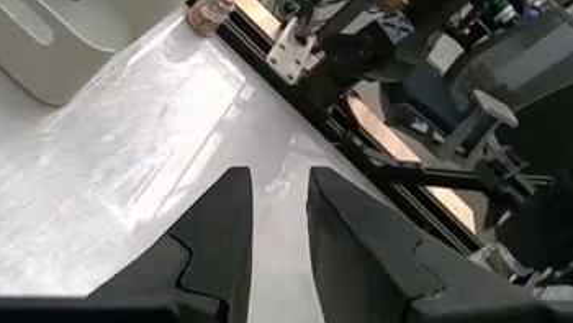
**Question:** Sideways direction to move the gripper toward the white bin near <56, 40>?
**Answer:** left

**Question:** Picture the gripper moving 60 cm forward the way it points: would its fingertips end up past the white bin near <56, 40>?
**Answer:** yes

